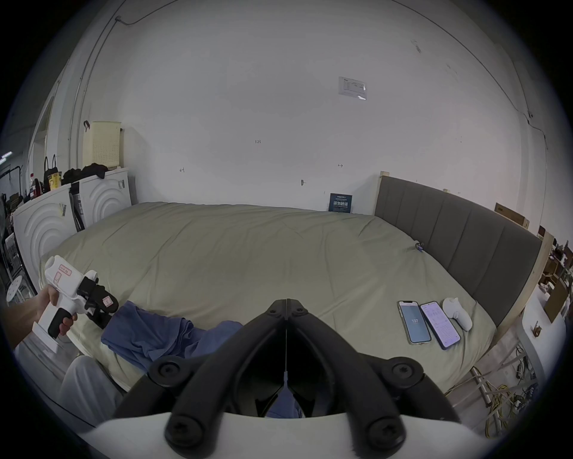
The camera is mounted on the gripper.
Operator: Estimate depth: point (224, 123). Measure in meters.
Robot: The range from the camera to point (224, 123) is 1.052 metres.
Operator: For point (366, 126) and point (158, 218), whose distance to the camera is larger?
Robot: Of the two, point (366, 126) and point (158, 218), the farther is point (366, 126).
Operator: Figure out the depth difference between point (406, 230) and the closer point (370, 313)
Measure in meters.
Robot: Relative to the camera, point (406, 230) is deeper than point (370, 313) by 0.411 metres.
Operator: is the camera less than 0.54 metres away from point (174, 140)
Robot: No.
